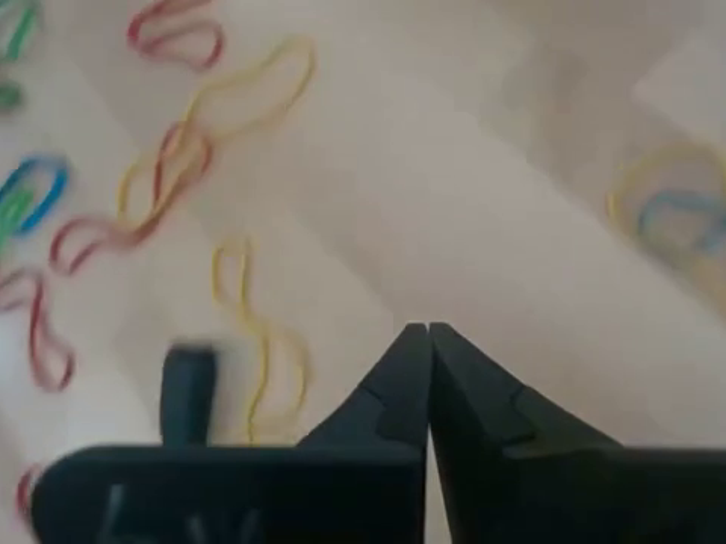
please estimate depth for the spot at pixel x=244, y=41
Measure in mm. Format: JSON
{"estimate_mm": 292}

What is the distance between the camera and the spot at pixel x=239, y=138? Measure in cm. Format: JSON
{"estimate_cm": 28.2}

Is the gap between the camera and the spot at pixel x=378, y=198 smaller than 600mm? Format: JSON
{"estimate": true}

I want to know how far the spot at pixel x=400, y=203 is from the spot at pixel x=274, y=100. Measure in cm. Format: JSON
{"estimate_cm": 10.0}

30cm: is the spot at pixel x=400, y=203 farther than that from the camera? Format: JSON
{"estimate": false}

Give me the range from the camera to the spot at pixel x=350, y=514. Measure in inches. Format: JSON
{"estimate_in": 1.4}

